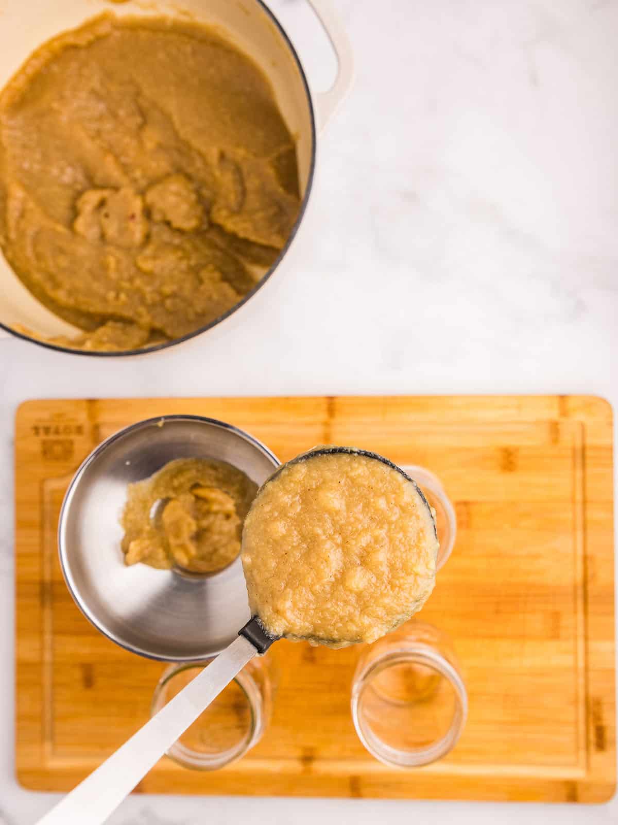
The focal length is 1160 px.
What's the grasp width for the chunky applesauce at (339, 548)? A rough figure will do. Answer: 9 centimetres
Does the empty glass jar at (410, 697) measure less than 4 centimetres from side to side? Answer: nope
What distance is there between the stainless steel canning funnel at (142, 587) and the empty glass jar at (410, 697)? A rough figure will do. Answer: 17 centimetres
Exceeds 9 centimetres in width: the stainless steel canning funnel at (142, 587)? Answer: yep
